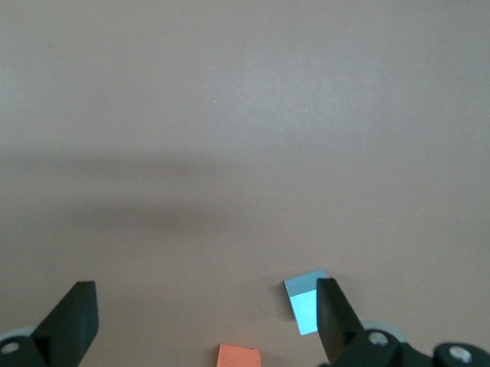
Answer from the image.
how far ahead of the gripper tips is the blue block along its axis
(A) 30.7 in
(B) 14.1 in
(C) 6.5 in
(B)
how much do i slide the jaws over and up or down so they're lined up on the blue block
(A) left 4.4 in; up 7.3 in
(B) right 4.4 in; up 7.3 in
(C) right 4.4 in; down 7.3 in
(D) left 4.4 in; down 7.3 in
(C)
